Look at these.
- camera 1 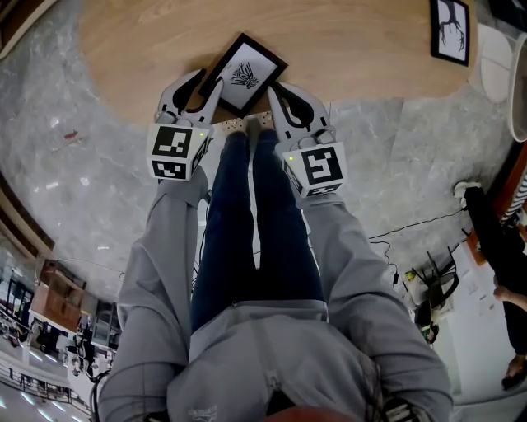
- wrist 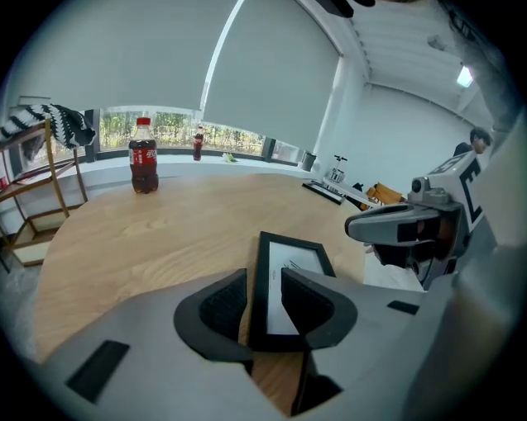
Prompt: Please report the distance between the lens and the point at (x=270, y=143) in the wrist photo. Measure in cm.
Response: 142.6

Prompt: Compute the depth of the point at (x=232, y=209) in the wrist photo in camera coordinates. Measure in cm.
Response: 26.0

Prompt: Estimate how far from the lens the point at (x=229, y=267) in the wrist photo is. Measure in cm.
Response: 14.3

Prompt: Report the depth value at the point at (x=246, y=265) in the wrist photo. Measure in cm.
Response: 15.2

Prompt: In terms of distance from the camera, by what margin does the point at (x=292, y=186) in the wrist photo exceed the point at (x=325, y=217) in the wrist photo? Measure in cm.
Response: 19.3

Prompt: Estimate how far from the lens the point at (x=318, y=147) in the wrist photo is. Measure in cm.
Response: 196.7

